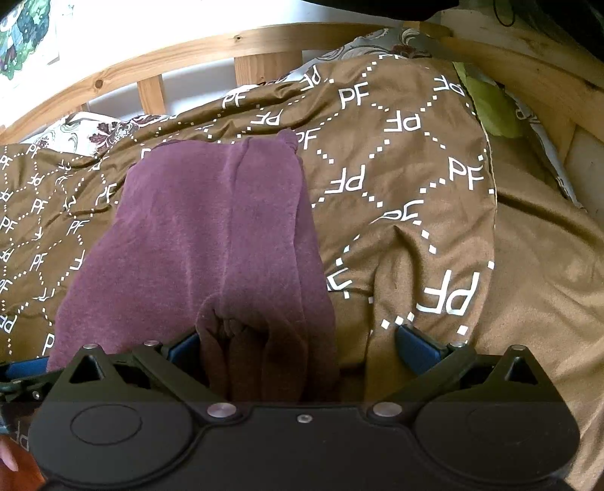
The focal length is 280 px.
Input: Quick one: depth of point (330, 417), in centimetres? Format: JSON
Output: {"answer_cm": 6}
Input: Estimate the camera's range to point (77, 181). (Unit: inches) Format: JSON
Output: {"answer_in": 11}
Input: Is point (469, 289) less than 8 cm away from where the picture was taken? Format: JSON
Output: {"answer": false}
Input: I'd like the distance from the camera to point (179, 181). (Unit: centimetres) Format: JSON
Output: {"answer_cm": 21}
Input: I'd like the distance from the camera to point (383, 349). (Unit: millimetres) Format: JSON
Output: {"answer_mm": 127}
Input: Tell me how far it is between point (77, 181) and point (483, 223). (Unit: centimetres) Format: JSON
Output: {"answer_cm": 46}
